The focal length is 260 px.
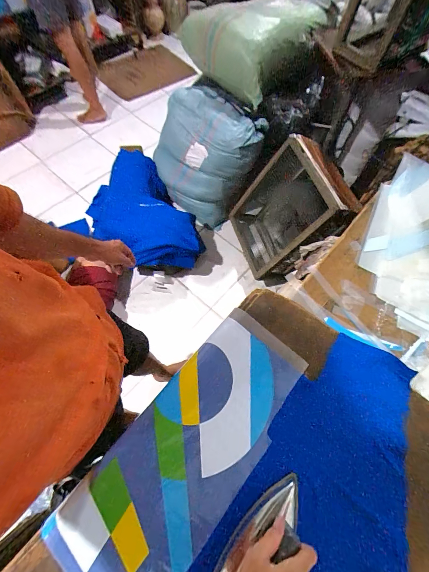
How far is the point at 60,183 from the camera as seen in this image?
1.837m

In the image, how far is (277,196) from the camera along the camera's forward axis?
4.819 ft

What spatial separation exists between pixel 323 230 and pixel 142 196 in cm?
99.8

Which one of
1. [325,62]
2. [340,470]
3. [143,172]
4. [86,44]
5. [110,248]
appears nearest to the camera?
[340,470]

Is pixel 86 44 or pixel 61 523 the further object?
pixel 86 44

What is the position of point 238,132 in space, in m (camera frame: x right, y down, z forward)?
(0.113, -0.725, 1.221)

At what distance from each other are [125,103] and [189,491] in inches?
98.38

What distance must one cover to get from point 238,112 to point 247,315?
1.103m

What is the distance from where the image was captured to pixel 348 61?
1.171 meters

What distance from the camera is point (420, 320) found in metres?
0.646

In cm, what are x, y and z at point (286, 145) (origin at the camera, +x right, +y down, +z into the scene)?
(33.9, -66.2, 121.5)

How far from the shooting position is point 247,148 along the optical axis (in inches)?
49.04

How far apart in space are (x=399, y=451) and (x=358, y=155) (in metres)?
1.809

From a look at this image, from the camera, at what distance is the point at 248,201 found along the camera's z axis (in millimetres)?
1539

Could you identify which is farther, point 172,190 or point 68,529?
point 172,190

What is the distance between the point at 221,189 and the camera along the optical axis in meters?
1.465

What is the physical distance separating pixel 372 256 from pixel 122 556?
819mm

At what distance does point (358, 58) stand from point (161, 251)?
1.272m

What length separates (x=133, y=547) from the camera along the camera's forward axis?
44.7 centimetres

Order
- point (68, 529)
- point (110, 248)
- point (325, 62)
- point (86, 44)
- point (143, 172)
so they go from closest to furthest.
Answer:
point (68, 529), point (110, 248), point (325, 62), point (143, 172), point (86, 44)

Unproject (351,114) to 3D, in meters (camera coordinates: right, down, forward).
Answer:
(0.871, -1.089, 1.613)

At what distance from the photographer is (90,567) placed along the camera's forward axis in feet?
1.425

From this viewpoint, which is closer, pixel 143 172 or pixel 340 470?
pixel 340 470
